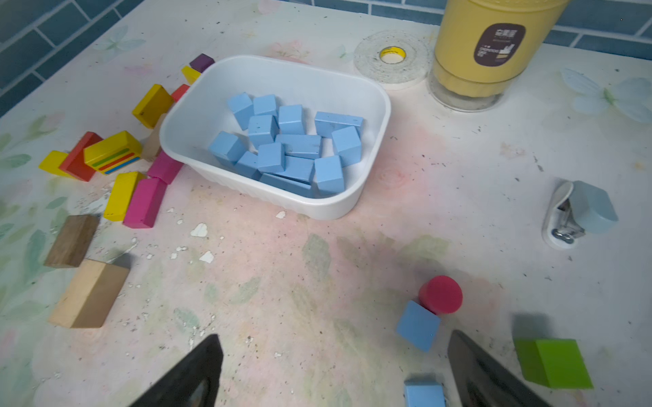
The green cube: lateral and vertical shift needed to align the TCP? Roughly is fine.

172 mm right and 88 mm down.

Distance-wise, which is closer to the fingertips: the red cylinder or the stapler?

The red cylinder.

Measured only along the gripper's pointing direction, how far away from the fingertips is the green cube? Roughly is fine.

47 mm.

